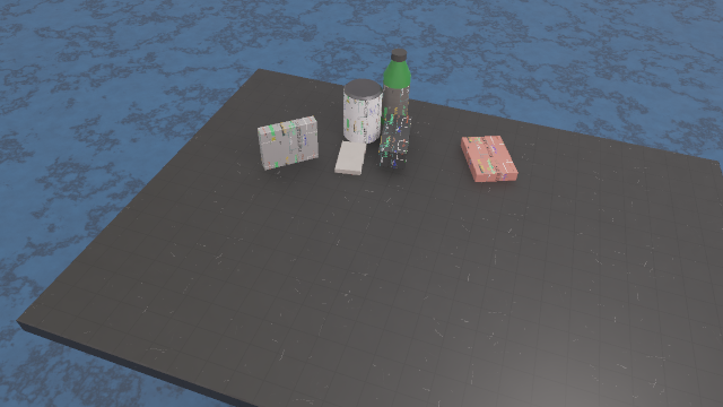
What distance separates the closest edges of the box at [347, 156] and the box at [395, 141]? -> 1.1 in.
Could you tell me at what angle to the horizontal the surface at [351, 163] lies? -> 0°.
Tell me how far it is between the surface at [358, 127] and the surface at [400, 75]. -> 5.0 in.
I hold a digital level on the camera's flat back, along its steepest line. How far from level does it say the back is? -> 46°.
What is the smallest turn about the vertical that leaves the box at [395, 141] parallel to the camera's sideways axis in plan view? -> 82°.
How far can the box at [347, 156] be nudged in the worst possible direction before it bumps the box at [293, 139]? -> 1.6 in.
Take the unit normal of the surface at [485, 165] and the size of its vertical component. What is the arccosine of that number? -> 0°.
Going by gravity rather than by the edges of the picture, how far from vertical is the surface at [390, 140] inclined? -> 90°.
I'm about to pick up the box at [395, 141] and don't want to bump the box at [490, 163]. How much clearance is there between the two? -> 4.1 in.
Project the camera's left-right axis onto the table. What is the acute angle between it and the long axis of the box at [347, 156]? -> 82°.
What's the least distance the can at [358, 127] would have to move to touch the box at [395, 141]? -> 0.3 in.
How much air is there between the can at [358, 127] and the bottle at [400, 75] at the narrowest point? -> 0.8 in.
